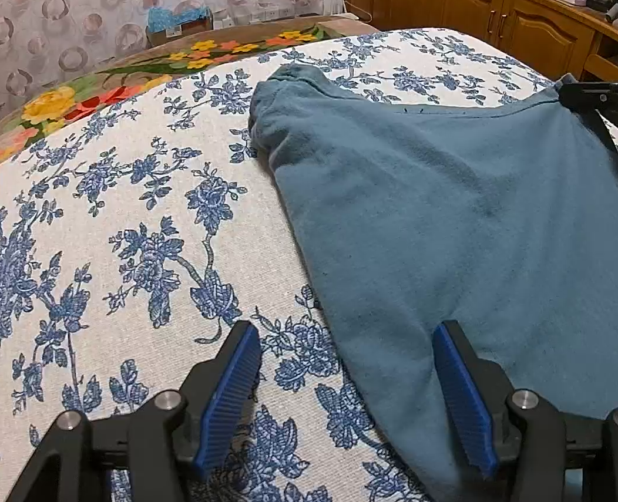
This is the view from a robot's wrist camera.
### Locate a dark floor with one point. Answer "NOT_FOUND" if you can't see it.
NOT_FOUND

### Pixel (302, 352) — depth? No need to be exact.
About 13 cm

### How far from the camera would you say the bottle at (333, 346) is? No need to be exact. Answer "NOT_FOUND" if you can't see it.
NOT_FOUND

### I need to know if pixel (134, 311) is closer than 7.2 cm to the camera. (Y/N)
N

